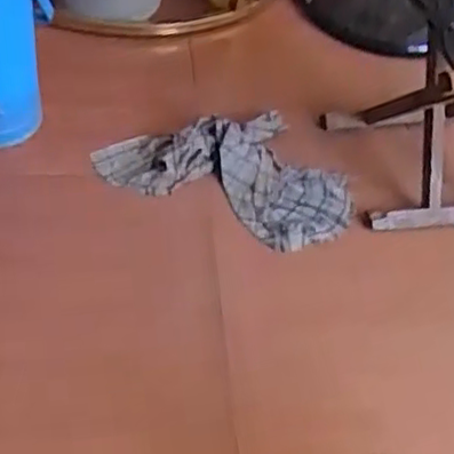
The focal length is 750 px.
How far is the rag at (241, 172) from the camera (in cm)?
120.2
